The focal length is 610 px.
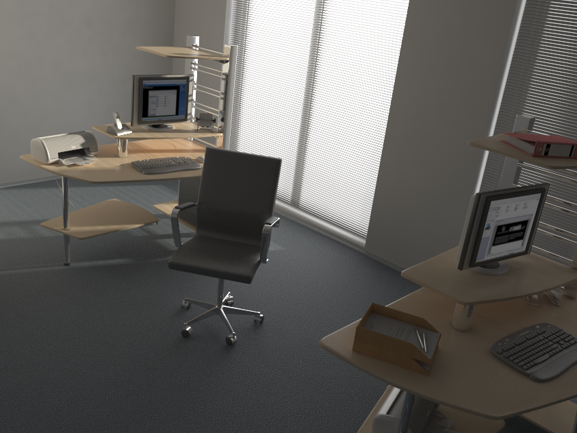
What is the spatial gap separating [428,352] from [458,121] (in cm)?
237

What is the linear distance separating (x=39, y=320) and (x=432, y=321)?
92.4 inches

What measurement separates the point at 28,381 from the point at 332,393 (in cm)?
161

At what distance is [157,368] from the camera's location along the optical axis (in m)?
3.37

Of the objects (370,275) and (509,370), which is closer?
(509,370)

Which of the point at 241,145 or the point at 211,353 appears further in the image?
the point at 241,145

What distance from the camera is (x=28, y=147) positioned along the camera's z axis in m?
5.62

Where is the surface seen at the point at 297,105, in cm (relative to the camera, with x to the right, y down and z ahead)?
(8, -103, 559)

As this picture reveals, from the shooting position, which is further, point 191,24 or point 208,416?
point 191,24

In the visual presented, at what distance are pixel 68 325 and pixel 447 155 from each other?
9.28ft

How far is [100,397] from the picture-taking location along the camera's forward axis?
309 centimetres

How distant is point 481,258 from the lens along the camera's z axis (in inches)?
112

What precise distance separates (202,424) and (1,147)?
12.0ft

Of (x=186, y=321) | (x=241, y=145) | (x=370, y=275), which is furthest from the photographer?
(x=241, y=145)

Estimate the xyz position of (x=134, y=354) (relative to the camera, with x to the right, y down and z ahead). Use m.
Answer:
(-0.88, 0.79, 3.46)

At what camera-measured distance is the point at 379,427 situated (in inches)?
102

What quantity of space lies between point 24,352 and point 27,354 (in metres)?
0.02

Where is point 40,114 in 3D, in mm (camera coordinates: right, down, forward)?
(-2306, -946, 5595)

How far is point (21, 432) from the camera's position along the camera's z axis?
9.20 feet

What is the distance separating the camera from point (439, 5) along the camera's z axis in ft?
13.9

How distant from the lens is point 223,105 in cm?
472

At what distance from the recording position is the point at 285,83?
5.49 metres

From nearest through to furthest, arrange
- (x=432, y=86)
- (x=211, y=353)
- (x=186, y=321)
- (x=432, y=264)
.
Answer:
(x=432, y=264) → (x=211, y=353) → (x=186, y=321) → (x=432, y=86)
